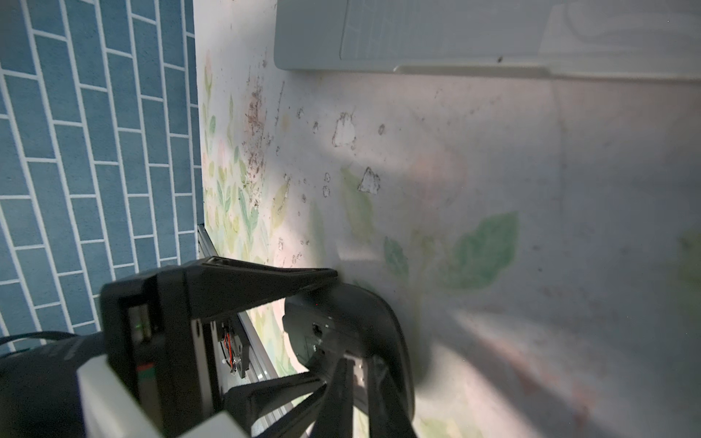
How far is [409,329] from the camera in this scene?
12.0 cm

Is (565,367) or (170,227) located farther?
(170,227)

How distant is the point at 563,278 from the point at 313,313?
0.114m

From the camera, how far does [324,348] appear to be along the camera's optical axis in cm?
14.0

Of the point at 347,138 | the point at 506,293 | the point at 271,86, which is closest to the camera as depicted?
the point at 506,293

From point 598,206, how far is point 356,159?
0.102 meters

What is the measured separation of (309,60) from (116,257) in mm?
665

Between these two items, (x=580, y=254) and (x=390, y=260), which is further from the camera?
(x=390, y=260)

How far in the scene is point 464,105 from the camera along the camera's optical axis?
9.1 centimetres

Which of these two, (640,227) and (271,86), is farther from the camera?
(271,86)

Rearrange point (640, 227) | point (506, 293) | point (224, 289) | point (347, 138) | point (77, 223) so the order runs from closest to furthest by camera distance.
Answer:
point (640, 227), point (506, 293), point (224, 289), point (347, 138), point (77, 223)

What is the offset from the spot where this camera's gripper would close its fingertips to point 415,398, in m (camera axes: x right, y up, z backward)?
(0.029, -0.026, -0.022)

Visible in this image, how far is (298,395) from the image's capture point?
165 millimetres

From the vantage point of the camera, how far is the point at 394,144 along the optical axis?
0.117 m

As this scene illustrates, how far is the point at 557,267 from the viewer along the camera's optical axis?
7.4cm

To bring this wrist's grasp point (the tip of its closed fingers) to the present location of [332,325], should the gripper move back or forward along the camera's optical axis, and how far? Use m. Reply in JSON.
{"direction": "forward", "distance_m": 0.037}

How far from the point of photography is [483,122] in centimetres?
8.6

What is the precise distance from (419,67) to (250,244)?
26.6 cm

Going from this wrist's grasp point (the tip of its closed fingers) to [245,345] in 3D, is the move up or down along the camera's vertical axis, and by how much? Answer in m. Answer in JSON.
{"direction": "down", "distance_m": 0.104}

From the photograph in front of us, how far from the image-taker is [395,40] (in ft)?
0.351

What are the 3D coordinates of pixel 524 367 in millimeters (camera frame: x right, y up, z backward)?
(58, -44, -83)

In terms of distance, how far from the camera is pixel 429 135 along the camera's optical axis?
0.336 feet

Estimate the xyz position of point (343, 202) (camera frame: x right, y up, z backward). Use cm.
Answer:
(-0.6, 1.4, -15.1)

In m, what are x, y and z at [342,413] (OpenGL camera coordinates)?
(-0.003, -0.049, -0.069)

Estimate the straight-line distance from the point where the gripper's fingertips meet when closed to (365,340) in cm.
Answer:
2.4

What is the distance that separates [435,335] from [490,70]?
3.86 inches

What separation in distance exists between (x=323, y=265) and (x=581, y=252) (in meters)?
0.138
